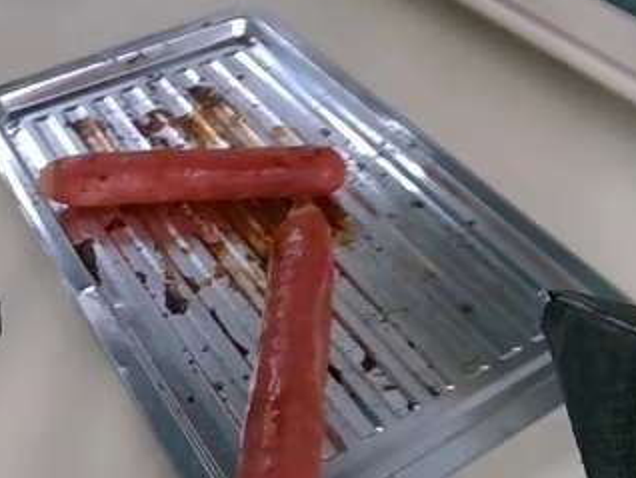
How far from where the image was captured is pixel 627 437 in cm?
8.6

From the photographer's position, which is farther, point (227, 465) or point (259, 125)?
point (259, 125)

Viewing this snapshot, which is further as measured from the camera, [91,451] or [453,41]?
[453,41]

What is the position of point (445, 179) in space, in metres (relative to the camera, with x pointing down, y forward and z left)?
(-0.021, 0.290, -0.045)

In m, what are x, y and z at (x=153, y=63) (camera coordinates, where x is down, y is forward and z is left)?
(-0.076, 0.336, 0.071)

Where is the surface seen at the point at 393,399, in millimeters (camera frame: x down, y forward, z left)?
(45, 222, -21)

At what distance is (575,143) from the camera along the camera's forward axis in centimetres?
31.6

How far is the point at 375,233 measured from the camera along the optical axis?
0.880 ft

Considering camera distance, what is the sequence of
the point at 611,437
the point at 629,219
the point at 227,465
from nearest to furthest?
the point at 611,437 → the point at 227,465 → the point at 629,219

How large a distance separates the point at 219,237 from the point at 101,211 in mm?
43

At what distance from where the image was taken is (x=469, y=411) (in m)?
0.221

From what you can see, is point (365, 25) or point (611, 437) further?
point (365, 25)

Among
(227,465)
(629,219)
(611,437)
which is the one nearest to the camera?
(611,437)

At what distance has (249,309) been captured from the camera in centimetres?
24.3

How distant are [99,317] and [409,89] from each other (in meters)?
0.170

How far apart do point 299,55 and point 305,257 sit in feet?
0.431

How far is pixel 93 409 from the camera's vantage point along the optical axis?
0.226m

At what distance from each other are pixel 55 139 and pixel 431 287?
0.505 ft

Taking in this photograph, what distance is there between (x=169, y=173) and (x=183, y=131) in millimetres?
46

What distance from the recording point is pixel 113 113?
12.34 inches

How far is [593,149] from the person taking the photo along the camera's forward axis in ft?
1.025

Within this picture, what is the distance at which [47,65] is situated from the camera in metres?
0.342

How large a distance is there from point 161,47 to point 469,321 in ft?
0.601
